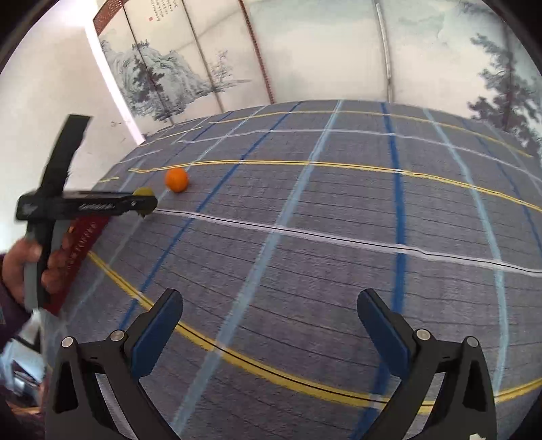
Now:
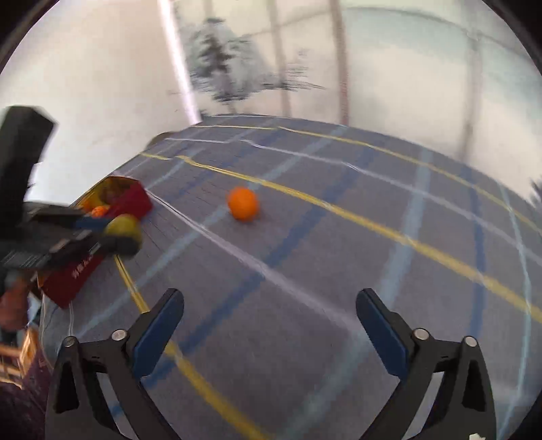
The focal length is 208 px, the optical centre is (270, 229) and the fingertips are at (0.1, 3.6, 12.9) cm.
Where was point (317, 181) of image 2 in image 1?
[236, 149]
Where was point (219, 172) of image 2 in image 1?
[161, 170]
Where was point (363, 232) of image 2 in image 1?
[272, 169]
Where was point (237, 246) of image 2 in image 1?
[175, 209]
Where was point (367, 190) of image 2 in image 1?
[279, 142]
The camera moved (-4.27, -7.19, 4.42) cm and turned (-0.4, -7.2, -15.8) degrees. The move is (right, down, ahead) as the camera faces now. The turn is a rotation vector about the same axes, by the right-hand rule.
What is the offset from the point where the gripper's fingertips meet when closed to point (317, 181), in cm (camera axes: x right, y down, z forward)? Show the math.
In image 1: (236, 149)
Lens distortion: too large to triangulate
Depth by eye ~ 27.8 cm
Right of the camera ~ 6.6 cm
Down from the camera ~ -6.6 cm
Offset = (right, down, depth) - fingertips = (6.6, -6.6, 27.8) - (0.1, 3.6, 12.9) = (6.5, -10.2, 14.9) cm
If I closed now, would that point be between the fingertips? no
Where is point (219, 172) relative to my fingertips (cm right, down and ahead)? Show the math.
In image 1: (161, 170)
Lens distortion: too large to triangulate
Depth by eye ~ 33.8 cm
Right of the camera ~ -8.6 cm
Down from the camera ~ -9.6 cm
Offset = (right, down, depth) - fingertips = (-8.6, -9.6, 33.8) - (0.1, 3.6, 12.9) = (-8.7, -13.2, 20.9) cm
If I closed now, would that point be between the fingertips? no
